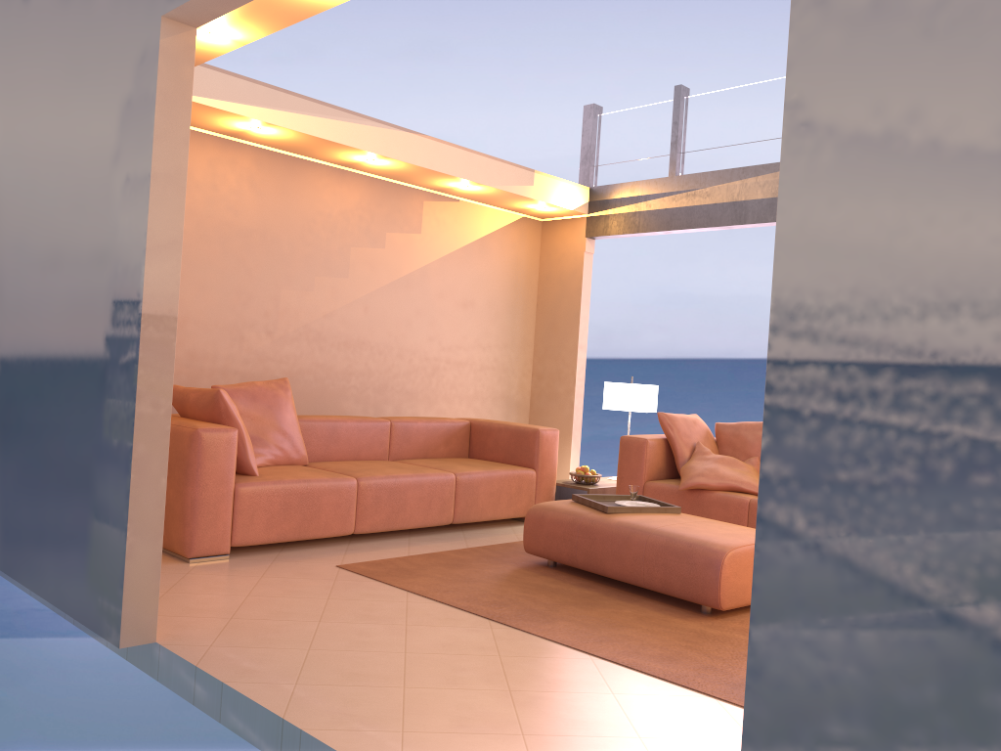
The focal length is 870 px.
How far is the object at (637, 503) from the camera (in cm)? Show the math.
Opposite edges: (615, 504), (659, 504)
Physical size ≈ 23.5 cm
Size in the image = 659 − 615 = 44 px
Distance from the camera = focal length × physical size ÷ size in the image = 870 × 23.5 ÷ 44 = 464.7 cm
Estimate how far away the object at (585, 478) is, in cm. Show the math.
Opposite edges: (568, 474), (601, 477)
Physical size ≈ 24.0 cm
Size in the image = √((601 − 568)² + (477 − 474)²) = 33 px
Distance from the camera = focal length × physical size ÷ size in the image = 870 × 24.0 ÷ 33 = 632.7 cm
